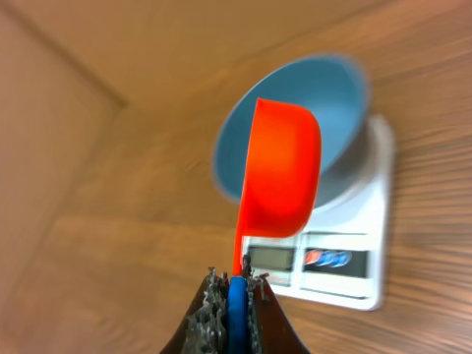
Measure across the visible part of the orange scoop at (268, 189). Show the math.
Actual span ≈ 2.9 cm
Edge pixels: (243, 186), (314, 196)
Span in the image = √((314 − 243)² + (196 − 186)²) = 72 px
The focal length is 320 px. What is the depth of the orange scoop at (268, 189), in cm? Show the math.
Depth = focal length × actual span / span in the image = 320 × 2.9 / 72 = 12.9 cm
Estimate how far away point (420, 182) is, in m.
0.295
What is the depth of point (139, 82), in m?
0.848
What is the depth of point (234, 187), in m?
0.323
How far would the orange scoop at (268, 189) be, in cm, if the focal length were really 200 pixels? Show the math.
Depth = focal length × actual span / span in the image = 200 × 2.9 / 72 = 8.1 cm
